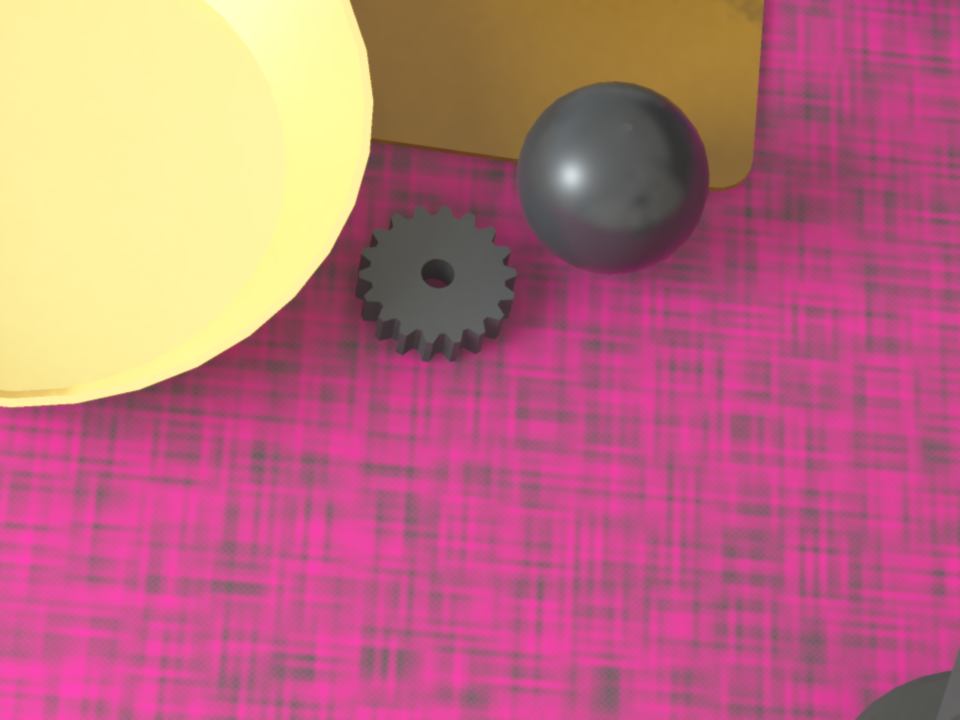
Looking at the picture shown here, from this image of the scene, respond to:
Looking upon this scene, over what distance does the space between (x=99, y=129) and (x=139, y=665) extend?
0.661 feet

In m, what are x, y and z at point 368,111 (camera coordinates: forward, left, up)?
(1.183, 0.038, 0.085)

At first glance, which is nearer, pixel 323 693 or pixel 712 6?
pixel 323 693

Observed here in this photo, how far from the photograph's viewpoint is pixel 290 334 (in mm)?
1193

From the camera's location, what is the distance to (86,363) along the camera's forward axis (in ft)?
3.84

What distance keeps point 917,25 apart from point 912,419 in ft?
0.54

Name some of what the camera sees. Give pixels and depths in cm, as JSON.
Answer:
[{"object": "gear", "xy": [425, 305], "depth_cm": 118.8}]

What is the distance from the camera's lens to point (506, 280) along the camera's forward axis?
119.7 centimetres

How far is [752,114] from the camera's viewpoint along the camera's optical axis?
125.5 cm

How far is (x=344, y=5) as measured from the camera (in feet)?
3.94

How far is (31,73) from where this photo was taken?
1223 mm

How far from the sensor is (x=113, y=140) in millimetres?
1214

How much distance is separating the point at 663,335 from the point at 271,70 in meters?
0.17

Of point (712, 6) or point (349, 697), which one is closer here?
point (349, 697)

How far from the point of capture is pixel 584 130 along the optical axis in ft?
3.83

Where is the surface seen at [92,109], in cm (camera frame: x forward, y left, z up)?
(121.9, 13.7, 8.8)

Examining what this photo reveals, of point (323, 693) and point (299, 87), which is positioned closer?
point (323, 693)

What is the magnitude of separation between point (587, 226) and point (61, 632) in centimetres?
22.2
